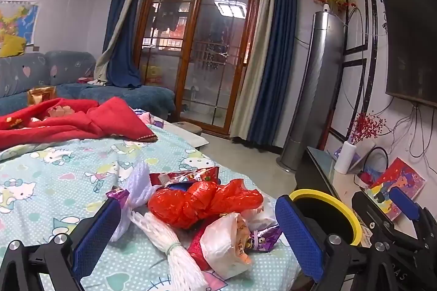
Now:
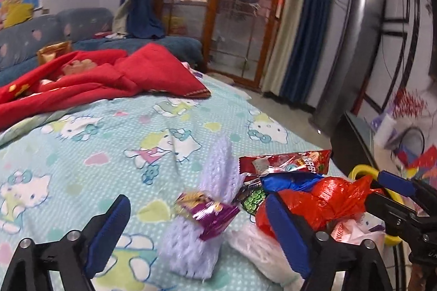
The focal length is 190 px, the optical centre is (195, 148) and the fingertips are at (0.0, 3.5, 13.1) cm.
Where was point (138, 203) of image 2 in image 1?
[88, 201]
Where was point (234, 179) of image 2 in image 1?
[147, 189]
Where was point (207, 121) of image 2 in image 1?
[148, 157]
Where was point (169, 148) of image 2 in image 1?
[114, 172]
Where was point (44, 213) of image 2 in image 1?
[29, 203]
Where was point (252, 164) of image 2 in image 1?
[157, 178]
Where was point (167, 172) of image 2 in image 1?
[108, 184]
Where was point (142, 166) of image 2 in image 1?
[94, 181]
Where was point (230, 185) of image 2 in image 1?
[144, 192]
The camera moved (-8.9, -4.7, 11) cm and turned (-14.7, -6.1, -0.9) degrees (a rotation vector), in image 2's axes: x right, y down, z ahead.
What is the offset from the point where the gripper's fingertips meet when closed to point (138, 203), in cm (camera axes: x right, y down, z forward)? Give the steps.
Same point in image 1: (88, 201)
Lens distortion: too large to triangulate
Depth by eye ~ 19.6 cm
Right of the camera ~ -6.3 cm
Down from the camera ~ 6.1 cm
From the fingertips = (right, down, depth) - fingertips = (-6.3, 6.1, 19.6) - (0.0, 3.5, 13.1) = (-6.3, 2.6, 6.5) cm
Between the fingers? no
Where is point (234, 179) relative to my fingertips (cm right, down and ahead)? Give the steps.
Same point in image 1: (147, 189)
Lens distortion: small
Without the rotation = (147, 189) rotated by (14.7, 6.1, 0.9) degrees = (169, 139)
Shift in x = 169 - 234 = -65 px
Pixels from centre = 169 - 195 = -26 px
Depth = (focal length * move right - pixels from centre * move ahead) / shift = (190 * (-8.9) - (-26) * 11) / (-65) = (-1691 - (-286)) / (-65) = -1405 / (-65) = 21.6 cm
Right of the camera = (x - centre x) * depth / focal length = (234 - 195) * 21.6 / 190 = 4.4 cm
Down from the camera = (y - centre y) * depth / focal length = (179 - 148) * 21.6 / 190 = 3.5 cm
From the fingertips = (right, down, depth) - fingertips = (4.4, 3.5, 21.6) - (0.0, 3.5, 13.1) = (4.4, 0.0, 8.5) cm
Between the fingers? no
